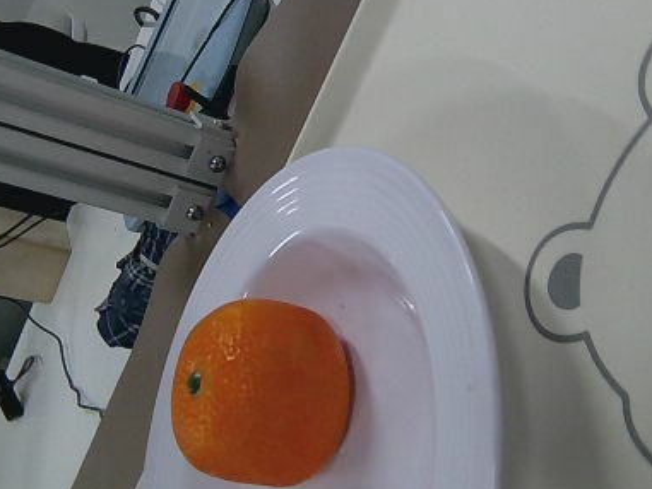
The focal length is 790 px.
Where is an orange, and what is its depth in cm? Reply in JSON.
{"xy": [262, 377], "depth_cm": 26.2}
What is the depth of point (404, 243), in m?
0.23
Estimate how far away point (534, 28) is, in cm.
27.3
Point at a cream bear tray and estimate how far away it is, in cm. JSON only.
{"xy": [632, 91], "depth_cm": 23.2}
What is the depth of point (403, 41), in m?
0.34
